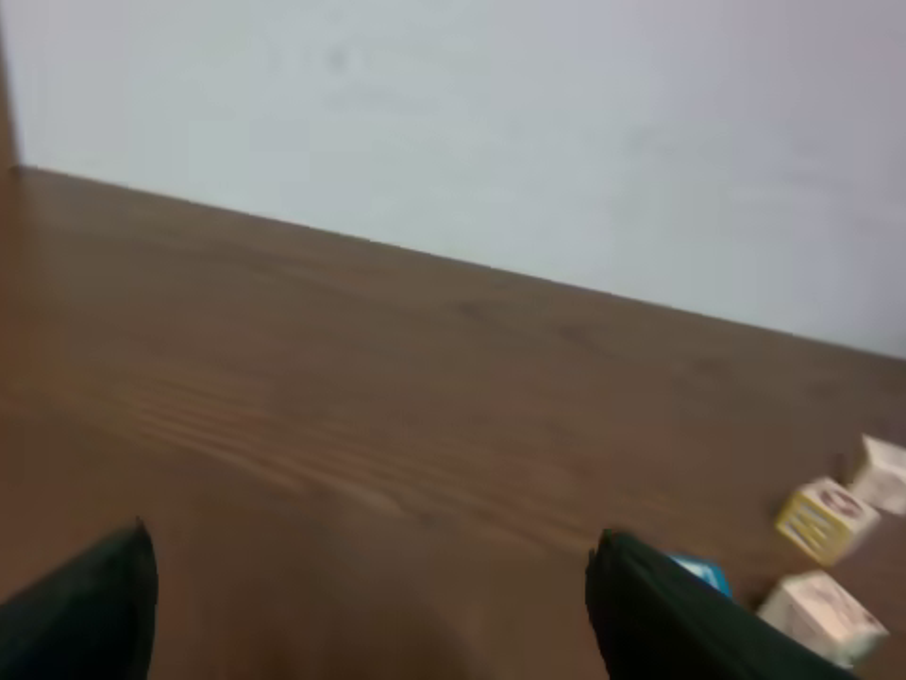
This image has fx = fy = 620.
**What distance along the pointing axis separates the jaws from the block at (x=829, y=520)?**
17.9 cm

**If the gripper were to line up with the block at (x=829, y=520), would it shift left or right?**
right

